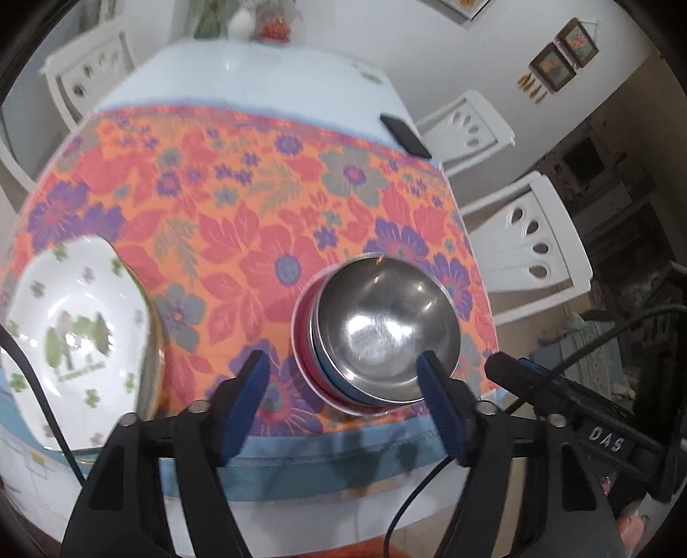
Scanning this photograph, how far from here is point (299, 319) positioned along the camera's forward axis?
0.192 m

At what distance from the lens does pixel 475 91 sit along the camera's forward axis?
684mm

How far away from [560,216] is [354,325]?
65.3cm

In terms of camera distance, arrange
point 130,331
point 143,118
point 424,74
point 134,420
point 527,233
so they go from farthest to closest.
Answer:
1. point 424,74
2. point 527,233
3. point 143,118
4. point 130,331
5. point 134,420

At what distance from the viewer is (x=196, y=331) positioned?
21.7 centimetres

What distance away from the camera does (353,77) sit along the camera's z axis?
0.621 m

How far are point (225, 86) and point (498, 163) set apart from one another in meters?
1.448

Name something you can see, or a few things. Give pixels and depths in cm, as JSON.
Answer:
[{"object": "red bowl", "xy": [307, 344], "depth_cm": 17.9}, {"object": "blue bowl", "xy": [344, 382], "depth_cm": 16.6}, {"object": "steel bowl", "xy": [382, 326], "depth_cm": 18.9}]

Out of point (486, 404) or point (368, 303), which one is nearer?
point (486, 404)

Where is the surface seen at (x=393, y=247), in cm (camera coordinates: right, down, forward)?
(7.2, -5.4, 35.4)

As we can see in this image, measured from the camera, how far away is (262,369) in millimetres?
111

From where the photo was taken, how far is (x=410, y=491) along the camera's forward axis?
0.232 m

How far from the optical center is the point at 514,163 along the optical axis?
119.4 cm

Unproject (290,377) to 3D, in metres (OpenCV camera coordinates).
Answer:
(-0.047, 0.086, 0.236)

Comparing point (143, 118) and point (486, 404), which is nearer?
point (486, 404)

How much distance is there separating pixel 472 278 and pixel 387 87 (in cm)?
72.2

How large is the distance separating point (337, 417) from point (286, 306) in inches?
4.84

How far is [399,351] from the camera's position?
0.612 ft
